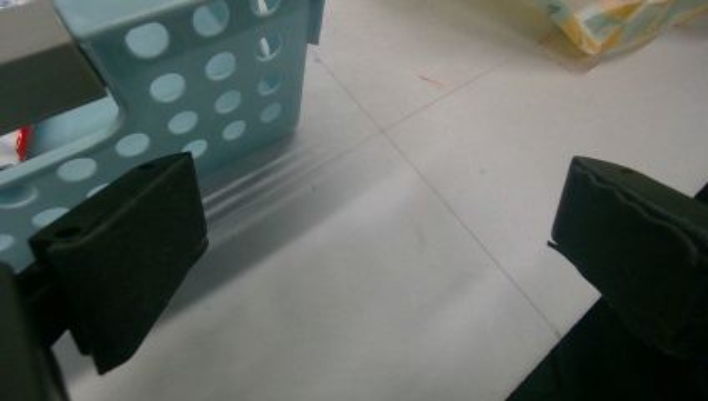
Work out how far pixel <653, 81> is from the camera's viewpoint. 8.1 in
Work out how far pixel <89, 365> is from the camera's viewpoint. 4.1 in
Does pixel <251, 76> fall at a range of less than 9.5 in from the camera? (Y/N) Y
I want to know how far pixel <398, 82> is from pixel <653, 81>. 6.0 in
